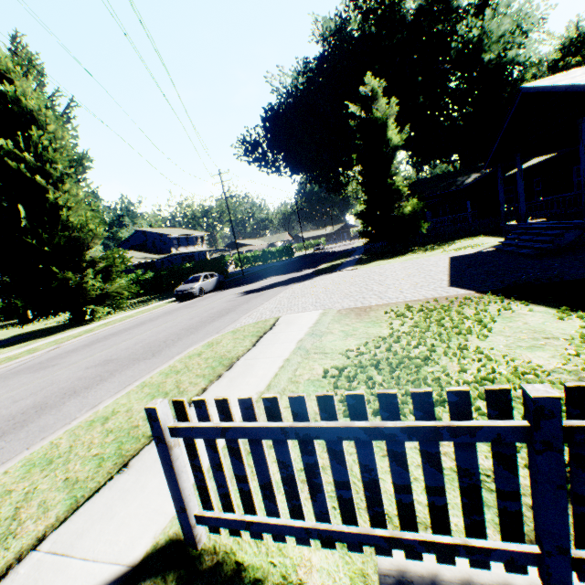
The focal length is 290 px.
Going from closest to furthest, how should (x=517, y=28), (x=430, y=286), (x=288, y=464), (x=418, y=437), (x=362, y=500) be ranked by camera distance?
(x=418, y=437), (x=288, y=464), (x=362, y=500), (x=430, y=286), (x=517, y=28)

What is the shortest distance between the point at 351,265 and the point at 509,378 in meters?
17.2

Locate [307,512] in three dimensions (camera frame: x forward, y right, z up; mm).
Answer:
(2631, 136, -1977)

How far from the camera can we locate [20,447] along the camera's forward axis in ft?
15.7

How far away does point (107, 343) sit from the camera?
1172 cm

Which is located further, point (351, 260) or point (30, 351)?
point (351, 260)

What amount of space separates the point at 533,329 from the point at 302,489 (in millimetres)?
5059

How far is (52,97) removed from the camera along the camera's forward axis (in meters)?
19.1

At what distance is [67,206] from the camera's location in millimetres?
19031

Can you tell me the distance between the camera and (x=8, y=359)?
39.5 ft

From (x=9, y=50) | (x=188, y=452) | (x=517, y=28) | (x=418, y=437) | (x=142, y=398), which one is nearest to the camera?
(x=418, y=437)

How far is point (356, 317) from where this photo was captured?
26.7 feet

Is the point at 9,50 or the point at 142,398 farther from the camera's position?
the point at 9,50

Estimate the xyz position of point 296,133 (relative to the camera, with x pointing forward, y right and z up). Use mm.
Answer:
(43688, 614, 23687)

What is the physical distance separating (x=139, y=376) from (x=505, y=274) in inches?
441

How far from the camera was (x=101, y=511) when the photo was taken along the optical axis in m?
2.92

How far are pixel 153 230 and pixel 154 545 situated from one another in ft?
174

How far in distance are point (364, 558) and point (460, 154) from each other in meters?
59.1

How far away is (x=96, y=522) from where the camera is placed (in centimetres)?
279

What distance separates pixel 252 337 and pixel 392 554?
6174 millimetres

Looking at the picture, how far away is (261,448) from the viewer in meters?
2.13

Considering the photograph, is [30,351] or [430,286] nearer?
[430,286]

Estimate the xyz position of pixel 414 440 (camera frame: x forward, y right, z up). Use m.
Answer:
(1.75, 0.73, -0.88)
